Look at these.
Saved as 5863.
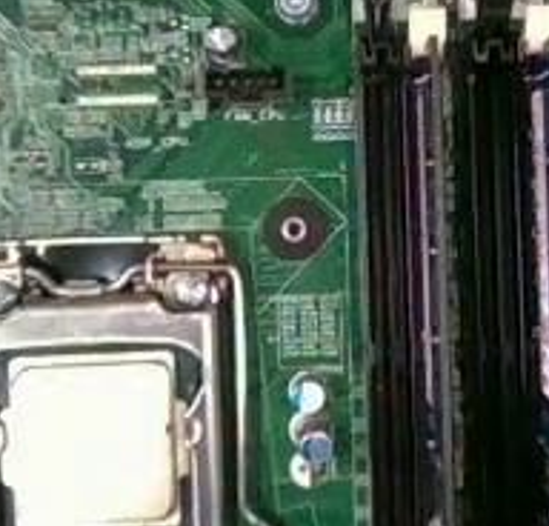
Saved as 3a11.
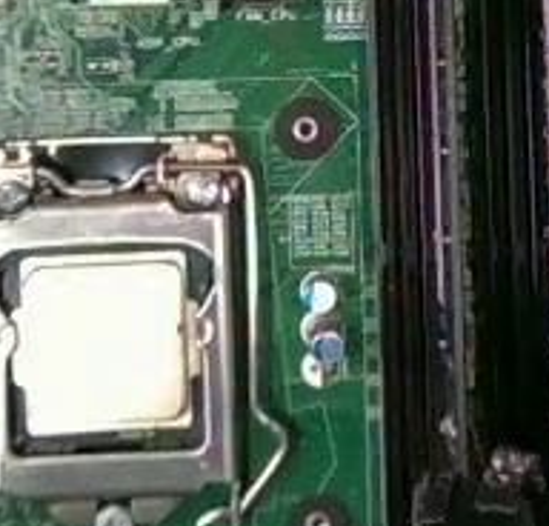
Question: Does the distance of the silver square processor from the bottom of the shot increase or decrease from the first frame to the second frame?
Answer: increase

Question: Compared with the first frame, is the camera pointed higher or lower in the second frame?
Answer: lower

